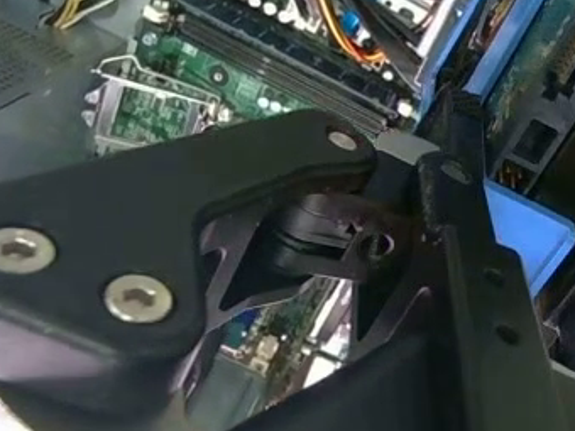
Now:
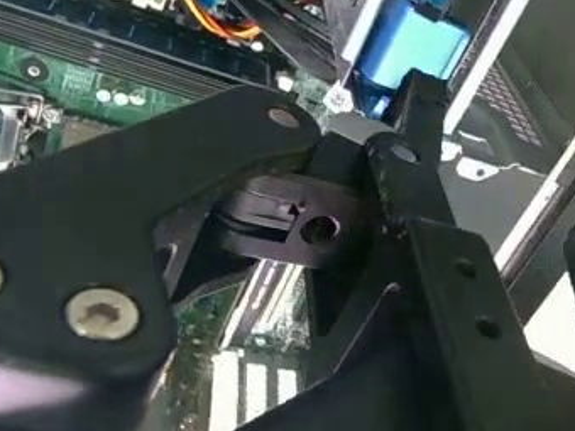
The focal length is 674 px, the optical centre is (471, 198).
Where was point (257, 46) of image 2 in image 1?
[388, 75]
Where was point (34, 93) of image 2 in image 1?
[215, 94]
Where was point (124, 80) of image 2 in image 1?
[281, 92]
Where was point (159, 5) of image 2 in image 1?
[313, 29]
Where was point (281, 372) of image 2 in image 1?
hidden
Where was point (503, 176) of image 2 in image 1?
hidden
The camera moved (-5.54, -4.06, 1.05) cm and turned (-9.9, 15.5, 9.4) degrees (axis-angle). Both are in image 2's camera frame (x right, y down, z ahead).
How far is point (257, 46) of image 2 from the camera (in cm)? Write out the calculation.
Same point in image 1: (388, 75)
Lens distortion: small
Corrected for the turn = (388, 75) rotated by (9.9, -15.5, -9.4) degrees = (150, -32)
Shift in x = 150 - 257 = -107 px
Pixels from centre = 150 - 471 = -321 px
Depth = (focal length * move right - pixels from centre * move ahead) / shift = (674 * (-5.54) - (-321) * 1.05) / (-107) = (-3733.96 - (-337.05)) / (-107) = -3396.91 / (-107) = 31.7 cm
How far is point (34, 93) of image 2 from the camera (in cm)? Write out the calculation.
Same point in image 1: (215, 94)
Lens distortion: too large to triangulate
Estimated depth ~ 31.6 cm
